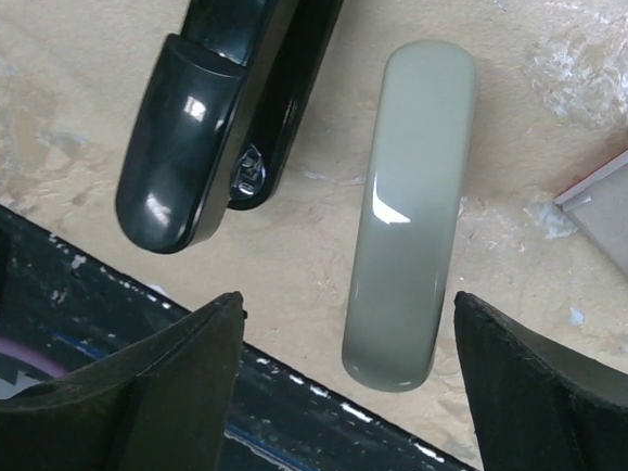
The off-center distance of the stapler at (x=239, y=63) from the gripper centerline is 1.1 inches left.
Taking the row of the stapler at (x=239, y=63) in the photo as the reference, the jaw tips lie below it.
